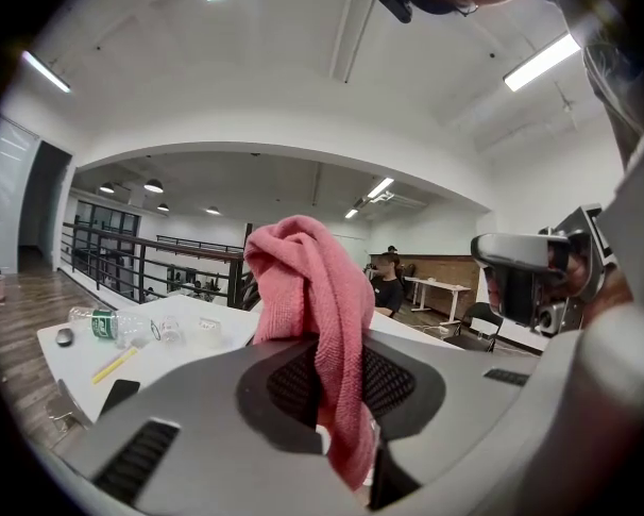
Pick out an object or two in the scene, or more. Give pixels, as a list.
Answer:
- cloth [339, 326]

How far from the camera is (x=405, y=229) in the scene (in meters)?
4.426

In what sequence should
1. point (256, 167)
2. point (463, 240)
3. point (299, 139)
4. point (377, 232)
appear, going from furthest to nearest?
point (377, 232), point (256, 167), point (463, 240), point (299, 139)

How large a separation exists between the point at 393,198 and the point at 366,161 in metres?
2.572

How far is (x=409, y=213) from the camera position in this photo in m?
4.203

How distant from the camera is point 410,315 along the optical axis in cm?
309.3

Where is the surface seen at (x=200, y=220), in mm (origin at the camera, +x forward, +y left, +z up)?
(5604, 5010, 1445)

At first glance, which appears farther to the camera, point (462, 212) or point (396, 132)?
point (462, 212)

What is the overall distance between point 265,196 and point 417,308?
606.4 centimetres

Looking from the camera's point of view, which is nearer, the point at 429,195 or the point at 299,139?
the point at 299,139

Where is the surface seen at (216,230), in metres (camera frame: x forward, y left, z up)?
(5.709, 4.233, 1.048)

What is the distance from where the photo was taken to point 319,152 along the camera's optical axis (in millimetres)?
1426

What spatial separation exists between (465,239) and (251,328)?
3605 millimetres

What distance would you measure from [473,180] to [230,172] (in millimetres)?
5990

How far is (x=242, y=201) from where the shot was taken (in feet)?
17.806

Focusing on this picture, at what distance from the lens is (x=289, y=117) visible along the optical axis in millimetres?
1357

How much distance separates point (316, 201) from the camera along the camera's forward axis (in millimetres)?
5714

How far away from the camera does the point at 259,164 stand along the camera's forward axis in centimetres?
383.8
